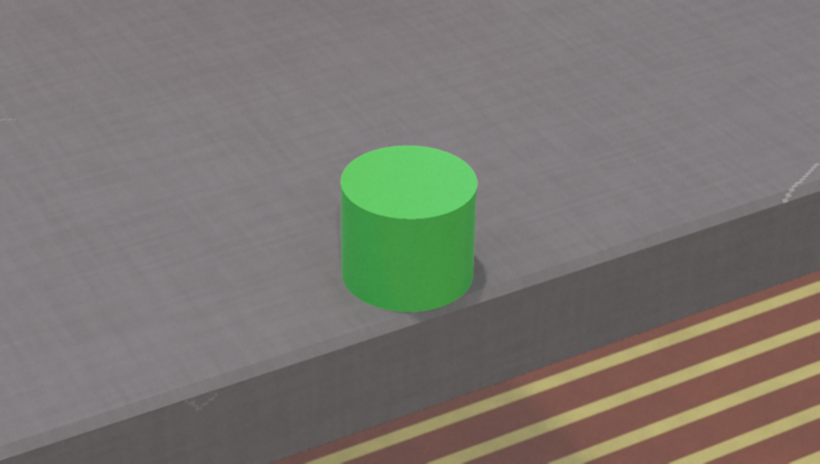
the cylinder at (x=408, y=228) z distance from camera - 16.3 inches
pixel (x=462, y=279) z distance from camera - 16.9 inches
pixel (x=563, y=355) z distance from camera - 18.0 inches
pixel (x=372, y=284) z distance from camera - 16.7 inches
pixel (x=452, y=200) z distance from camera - 16.5 inches
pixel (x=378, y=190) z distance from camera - 16.6 inches
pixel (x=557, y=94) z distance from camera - 20.1 inches
